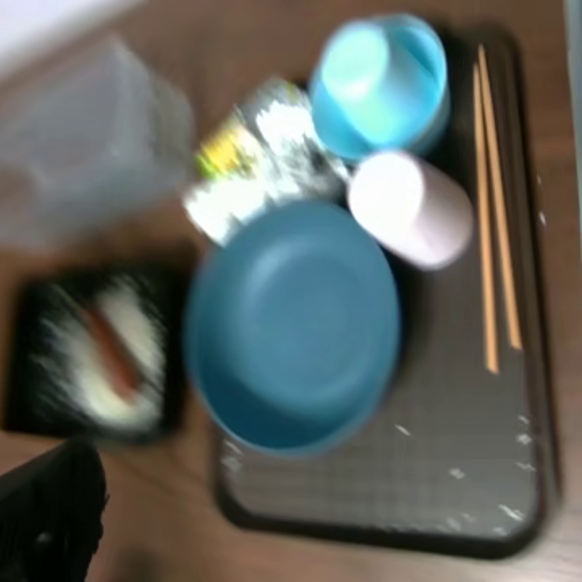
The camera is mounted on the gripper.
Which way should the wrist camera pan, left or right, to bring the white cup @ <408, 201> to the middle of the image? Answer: Right.
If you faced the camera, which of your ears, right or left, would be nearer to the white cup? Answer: Left.
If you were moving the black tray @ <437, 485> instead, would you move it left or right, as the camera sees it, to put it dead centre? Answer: Left.
